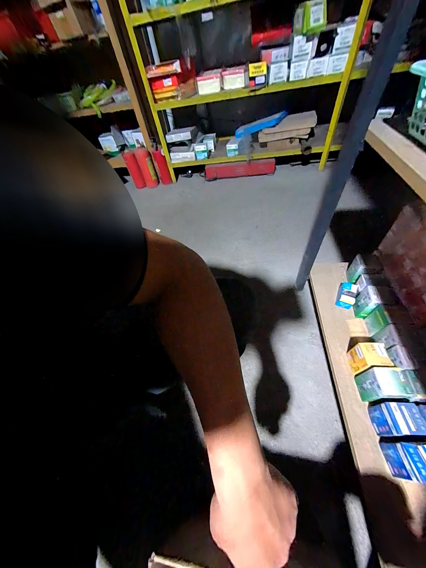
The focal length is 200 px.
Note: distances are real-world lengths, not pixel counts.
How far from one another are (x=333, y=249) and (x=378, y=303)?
0.746 metres

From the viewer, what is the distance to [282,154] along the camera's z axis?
1203mm

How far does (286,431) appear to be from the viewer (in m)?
0.474

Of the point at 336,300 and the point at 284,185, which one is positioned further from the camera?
the point at 284,185

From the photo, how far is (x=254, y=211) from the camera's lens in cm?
109.4

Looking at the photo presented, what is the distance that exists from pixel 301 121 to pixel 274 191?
39.8cm

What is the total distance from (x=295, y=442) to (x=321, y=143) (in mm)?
1461

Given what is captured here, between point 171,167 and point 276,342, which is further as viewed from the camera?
point 171,167

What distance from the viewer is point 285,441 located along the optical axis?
46.3 cm

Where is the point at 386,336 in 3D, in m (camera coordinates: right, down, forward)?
(0.373, 0.113, 0.426)

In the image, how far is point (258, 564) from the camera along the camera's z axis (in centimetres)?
17.5

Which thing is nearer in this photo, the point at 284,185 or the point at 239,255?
the point at 239,255

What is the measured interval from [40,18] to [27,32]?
25.4 centimetres

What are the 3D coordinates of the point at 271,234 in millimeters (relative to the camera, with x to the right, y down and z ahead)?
(284, -238, 955)

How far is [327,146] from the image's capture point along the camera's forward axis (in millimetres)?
1165

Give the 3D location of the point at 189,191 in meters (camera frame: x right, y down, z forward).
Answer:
(-0.155, -0.622, 1.335)

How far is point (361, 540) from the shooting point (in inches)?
14.22

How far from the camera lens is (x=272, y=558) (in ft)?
0.586

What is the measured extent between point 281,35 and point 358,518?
70.56 inches

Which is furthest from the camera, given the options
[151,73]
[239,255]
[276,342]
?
[151,73]

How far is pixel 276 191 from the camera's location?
121.3 centimetres

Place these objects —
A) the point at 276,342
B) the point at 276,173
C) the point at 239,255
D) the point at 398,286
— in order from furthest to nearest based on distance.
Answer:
1. the point at 276,173
2. the point at 239,255
3. the point at 276,342
4. the point at 398,286

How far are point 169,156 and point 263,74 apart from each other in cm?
64.6
